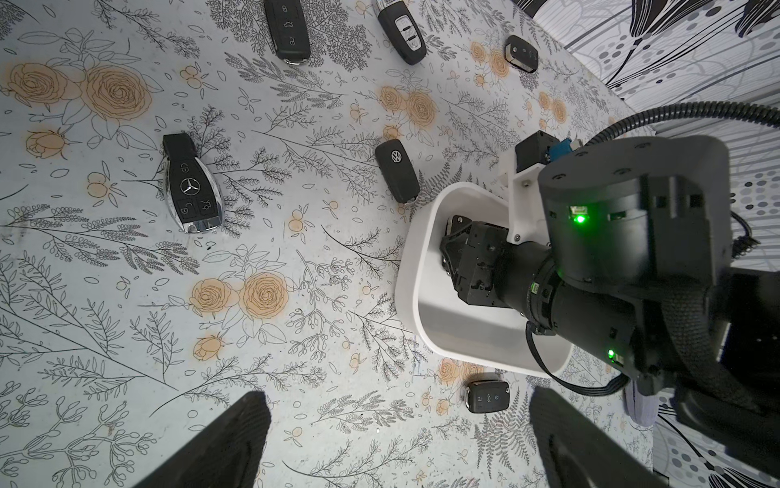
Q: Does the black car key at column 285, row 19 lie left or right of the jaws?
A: Left.
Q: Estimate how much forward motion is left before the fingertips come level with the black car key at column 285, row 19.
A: 25.3 centimetres.
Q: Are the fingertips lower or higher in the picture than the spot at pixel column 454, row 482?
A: Higher.
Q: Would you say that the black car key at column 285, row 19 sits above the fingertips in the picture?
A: Yes.
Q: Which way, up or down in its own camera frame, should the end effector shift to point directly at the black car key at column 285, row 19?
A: Up.
